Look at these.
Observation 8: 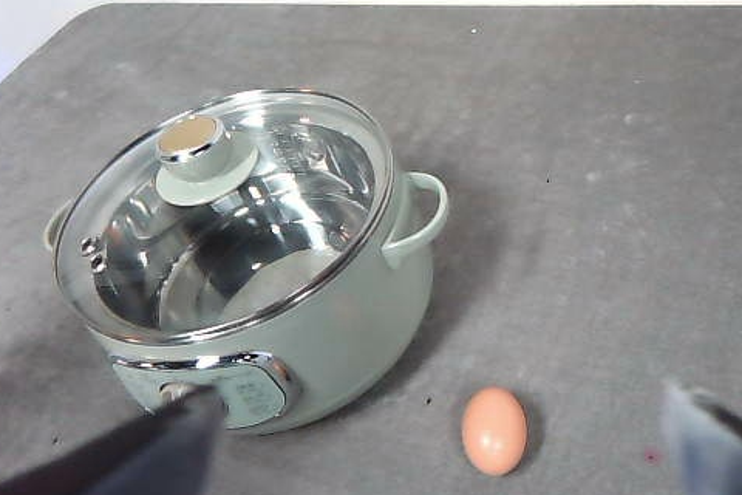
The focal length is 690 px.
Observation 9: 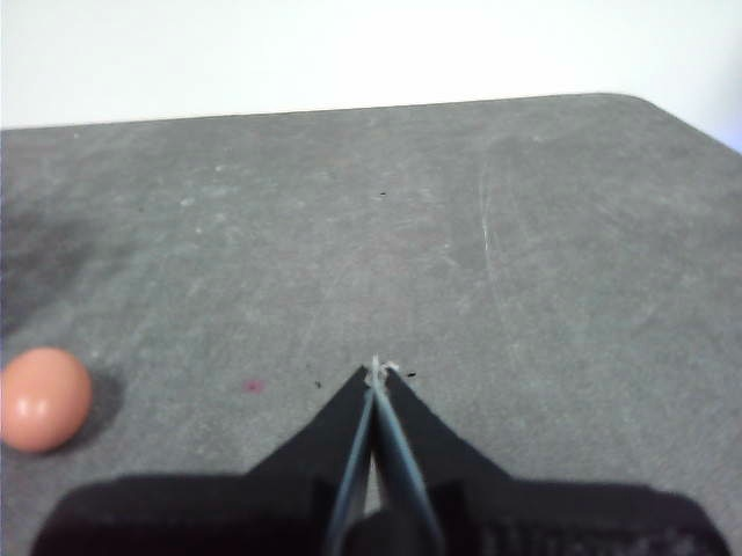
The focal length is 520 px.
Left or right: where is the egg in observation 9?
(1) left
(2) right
1
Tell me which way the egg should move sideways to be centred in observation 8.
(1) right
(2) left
2
